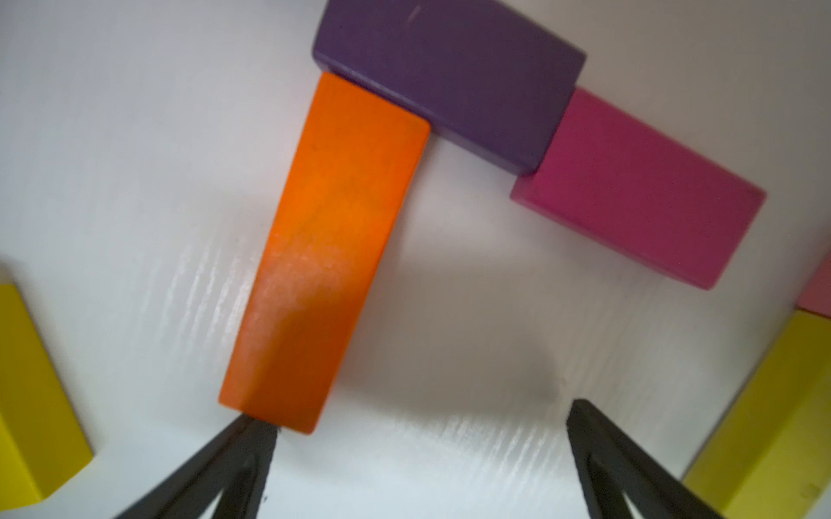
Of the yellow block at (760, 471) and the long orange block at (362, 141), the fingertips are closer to the long orange block.
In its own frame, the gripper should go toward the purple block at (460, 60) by 1.0 centimeters to the right and 9.6 centimeters up.
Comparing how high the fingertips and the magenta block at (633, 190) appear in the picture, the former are lower.
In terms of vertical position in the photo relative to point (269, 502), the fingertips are further up.
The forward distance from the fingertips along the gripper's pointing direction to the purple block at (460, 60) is 2.0 centimeters.
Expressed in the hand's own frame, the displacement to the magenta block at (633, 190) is 5.8 centimeters to the right, 6.8 centimeters up and 1.5 centimeters forward.
